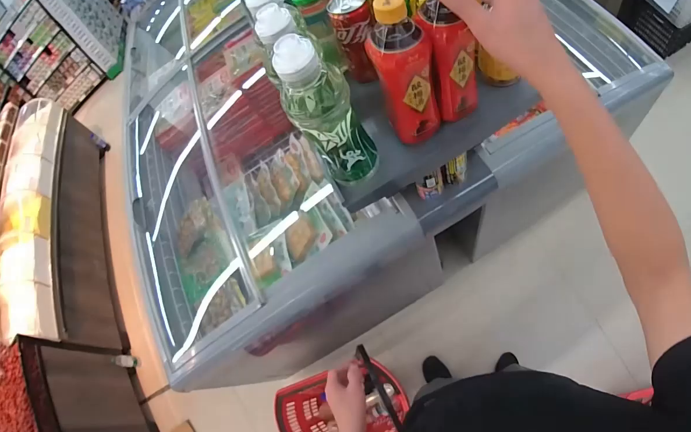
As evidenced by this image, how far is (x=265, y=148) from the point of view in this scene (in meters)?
1.646

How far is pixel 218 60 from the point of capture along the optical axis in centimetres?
158.5

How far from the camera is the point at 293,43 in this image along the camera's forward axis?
11.10 inches

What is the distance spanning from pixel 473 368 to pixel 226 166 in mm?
1412

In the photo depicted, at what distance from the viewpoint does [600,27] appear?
33.06 inches

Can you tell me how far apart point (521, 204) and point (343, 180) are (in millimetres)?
1090

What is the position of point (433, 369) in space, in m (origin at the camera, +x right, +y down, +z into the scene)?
(0.333, 0.625, 1.329)

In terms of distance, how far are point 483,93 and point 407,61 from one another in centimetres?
17.6

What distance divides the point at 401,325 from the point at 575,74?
1.300 meters

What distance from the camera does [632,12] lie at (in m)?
1.423

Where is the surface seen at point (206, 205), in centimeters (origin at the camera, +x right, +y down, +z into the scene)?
(-46.8, -3.3, 113.0)

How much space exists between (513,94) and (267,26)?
1.136 feet

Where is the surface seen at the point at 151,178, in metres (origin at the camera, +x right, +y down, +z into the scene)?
(-0.746, -0.136, 1.212)

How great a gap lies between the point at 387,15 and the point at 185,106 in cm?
131.0

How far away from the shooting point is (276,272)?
93.1 centimetres

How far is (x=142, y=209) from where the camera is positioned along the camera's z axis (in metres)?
1.044

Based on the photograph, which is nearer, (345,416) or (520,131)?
(345,416)

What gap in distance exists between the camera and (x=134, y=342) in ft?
6.027

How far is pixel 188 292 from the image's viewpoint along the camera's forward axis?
1.020m
